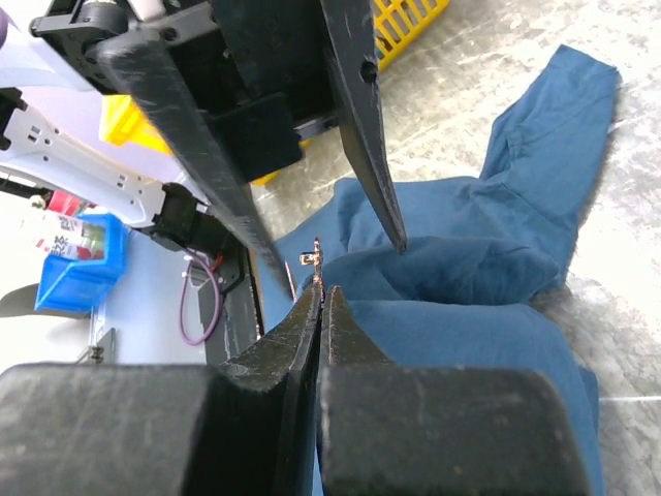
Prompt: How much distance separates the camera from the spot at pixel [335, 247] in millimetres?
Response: As far as I can tell, the spot at pixel [335, 247] is 499 mm from the camera.

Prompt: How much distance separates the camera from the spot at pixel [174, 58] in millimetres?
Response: As far as I can tell, the spot at pixel [174, 58] is 153 mm from the camera.

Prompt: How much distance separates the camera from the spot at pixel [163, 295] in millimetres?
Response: As far as I can tell, the spot at pixel [163, 295] is 772 mm from the camera.

